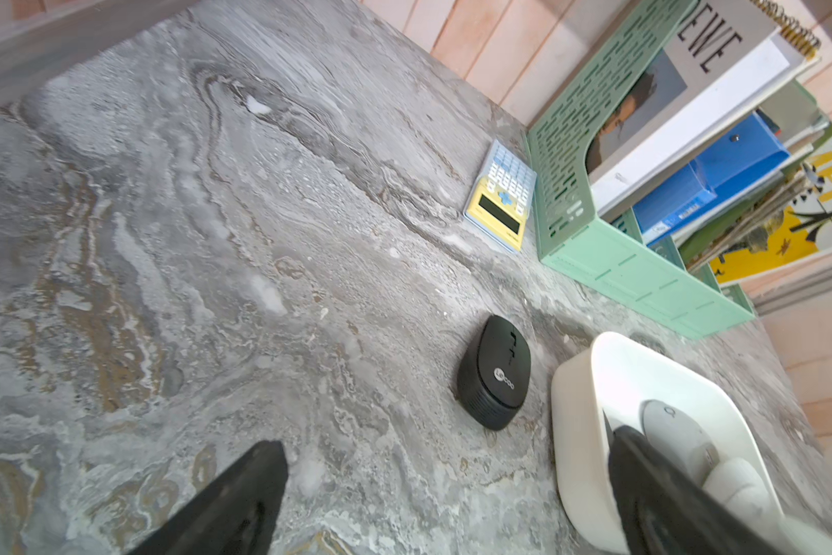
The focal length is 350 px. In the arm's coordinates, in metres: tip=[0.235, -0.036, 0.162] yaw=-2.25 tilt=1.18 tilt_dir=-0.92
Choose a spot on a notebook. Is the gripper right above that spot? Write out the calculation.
Notebook: at (721, 44)
Going straight down, the gripper lands at: (315, 492)
Offset right in the picture ≈ 0.229 m
Offset up in the picture ≈ 0.307 m
Picture right, in the arm's axes = (cos(yaw), sin(yaw)) = (cos(-2.25), sin(-2.25)) = (-0.628, -0.778)
Picture up, in the arm's axes = (-sin(yaw), cos(yaw)) = (0.778, -0.628)
Move = offset right × picture right + offset up × picture up = 0.229 × (-0.628, -0.778) + 0.307 × (0.778, -0.628) = (0.095, -0.371) m
New position = tip + move = (0.235, -0.036) + (0.095, -0.371) = (0.330, -0.407) m
Length of the move = √(0.095² + (-0.371)²) = 0.383 m
Lined up (within 0.02 m)? 0.383 ≥ 0.02, so no
